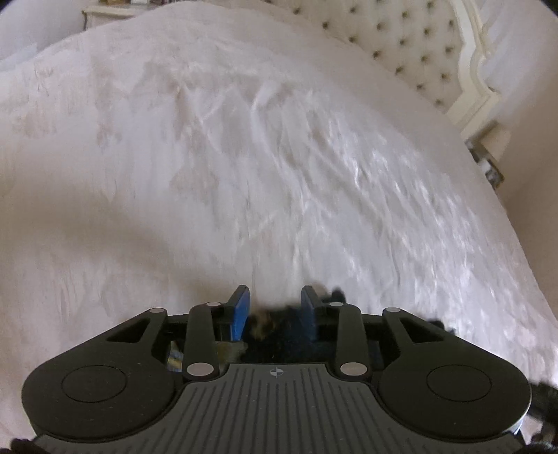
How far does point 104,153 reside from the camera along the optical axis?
0.698 ft

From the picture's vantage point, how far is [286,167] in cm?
32.5

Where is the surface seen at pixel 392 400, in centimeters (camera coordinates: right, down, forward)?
(2.7, 3.9, 4.7)

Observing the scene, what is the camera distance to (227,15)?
64.9 centimetres

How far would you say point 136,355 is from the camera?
61 mm

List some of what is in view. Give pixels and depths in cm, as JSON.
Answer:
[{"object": "sweater", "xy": [279, 321], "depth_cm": 20.1}, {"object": "bedspread", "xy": [243, 157], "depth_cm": 30.0}, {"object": "tufted cream headboard", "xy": [412, 45], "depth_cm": 92.4}]

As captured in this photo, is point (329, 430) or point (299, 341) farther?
point (299, 341)

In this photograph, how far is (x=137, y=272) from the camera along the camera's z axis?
175mm

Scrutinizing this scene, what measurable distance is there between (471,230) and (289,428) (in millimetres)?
712

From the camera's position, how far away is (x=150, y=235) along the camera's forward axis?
0.196 meters

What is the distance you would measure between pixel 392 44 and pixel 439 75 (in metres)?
0.332

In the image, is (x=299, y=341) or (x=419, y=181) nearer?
(x=299, y=341)

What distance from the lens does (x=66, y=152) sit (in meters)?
0.189

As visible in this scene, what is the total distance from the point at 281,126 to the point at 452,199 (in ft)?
1.682

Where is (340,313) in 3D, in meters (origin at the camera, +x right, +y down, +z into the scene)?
(0.024, 0.031, 0.095)

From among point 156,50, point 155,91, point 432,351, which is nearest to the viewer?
point 432,351

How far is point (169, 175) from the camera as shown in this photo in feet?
0.777

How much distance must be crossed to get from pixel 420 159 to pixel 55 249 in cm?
77.5
